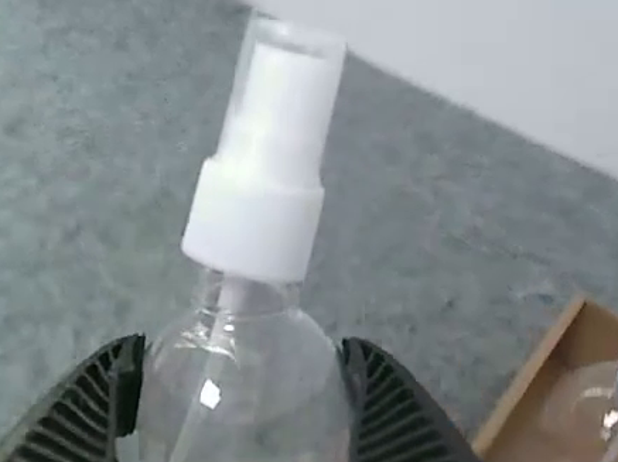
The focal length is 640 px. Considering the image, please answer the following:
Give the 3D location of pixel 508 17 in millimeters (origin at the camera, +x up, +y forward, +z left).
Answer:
(130, 396, -121)

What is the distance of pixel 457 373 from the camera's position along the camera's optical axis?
33.6cm

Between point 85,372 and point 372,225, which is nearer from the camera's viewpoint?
point 85,372

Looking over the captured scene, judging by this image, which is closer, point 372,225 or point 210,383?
point 210,383

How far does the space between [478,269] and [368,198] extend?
7.8 centimetres

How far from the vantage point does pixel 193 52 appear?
471 millimetres

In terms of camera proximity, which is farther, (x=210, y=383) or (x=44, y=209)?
(x=44, y=209)

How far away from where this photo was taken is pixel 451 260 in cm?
37.8

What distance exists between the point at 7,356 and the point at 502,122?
13.36 inches

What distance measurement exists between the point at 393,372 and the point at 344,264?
0.25m

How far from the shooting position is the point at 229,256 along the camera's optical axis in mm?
109

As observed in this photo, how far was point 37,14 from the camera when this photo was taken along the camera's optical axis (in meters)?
0.48

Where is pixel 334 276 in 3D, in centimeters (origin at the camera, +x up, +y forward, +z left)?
(-2.6, 36.5, -1.4)

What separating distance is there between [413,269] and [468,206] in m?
0.06

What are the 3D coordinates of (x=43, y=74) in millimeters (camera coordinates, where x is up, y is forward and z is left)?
(112, 447, 190)

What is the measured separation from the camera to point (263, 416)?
4.62 inches

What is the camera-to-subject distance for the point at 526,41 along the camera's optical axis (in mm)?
398

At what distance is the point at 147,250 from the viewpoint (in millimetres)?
362

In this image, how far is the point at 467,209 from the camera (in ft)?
1.32

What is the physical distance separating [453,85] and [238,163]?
14.43 inches

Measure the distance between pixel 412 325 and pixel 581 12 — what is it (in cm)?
20.2
